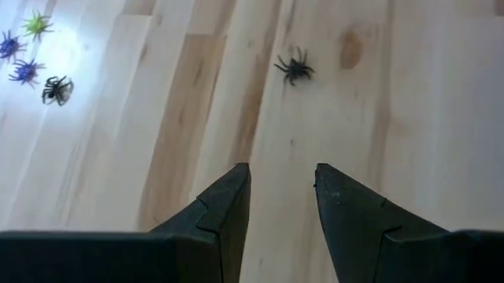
fingertips to the lone black spider-like trinket at <294, 67> (centimeters) = 14
